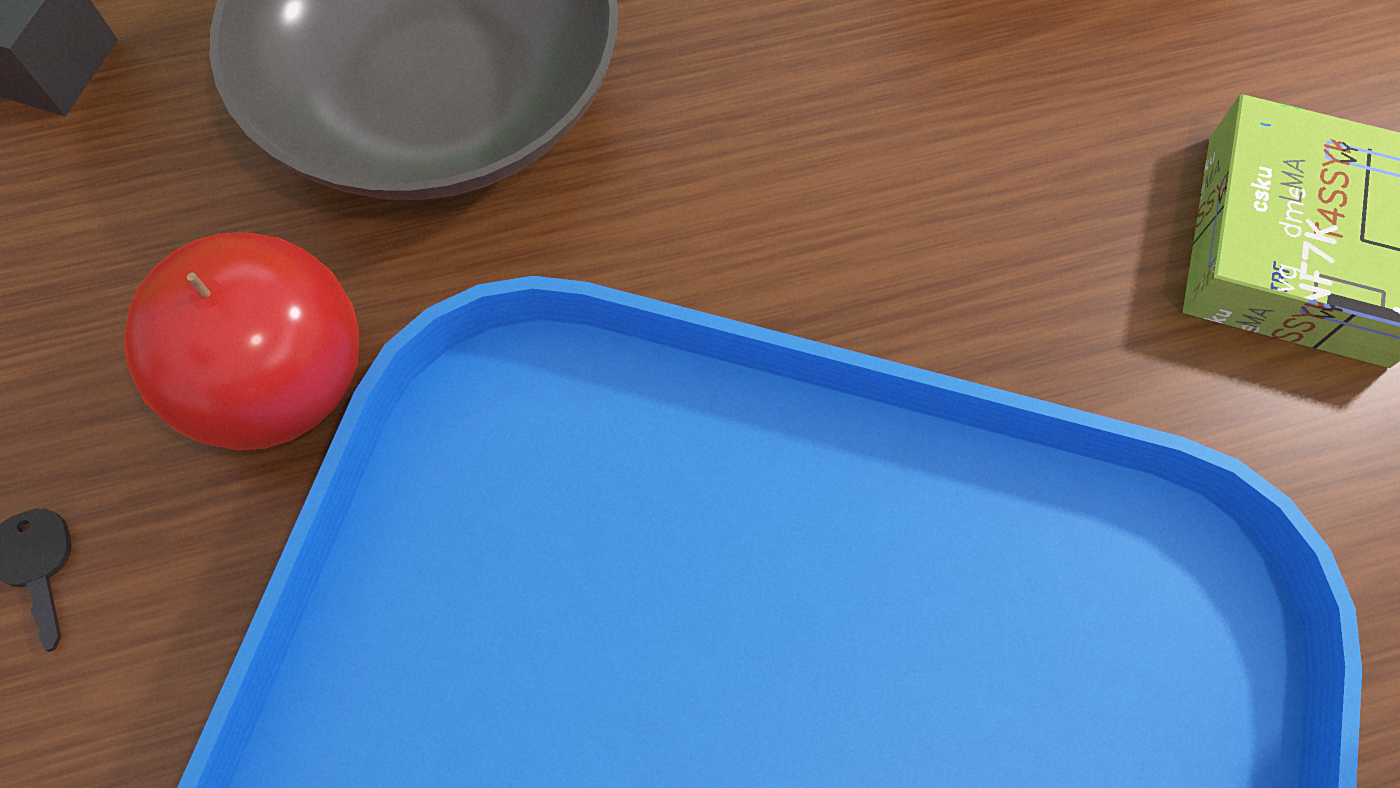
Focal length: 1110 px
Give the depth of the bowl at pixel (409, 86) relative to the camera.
41.8 centimetres.
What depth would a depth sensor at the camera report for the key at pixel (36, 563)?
34.6 centimetres.
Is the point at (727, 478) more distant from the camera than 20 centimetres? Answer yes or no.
Yes.
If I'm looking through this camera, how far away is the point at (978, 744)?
32.8 centimetres.
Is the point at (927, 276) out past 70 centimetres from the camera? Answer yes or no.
No.
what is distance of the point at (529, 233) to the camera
39.8 centimetres.
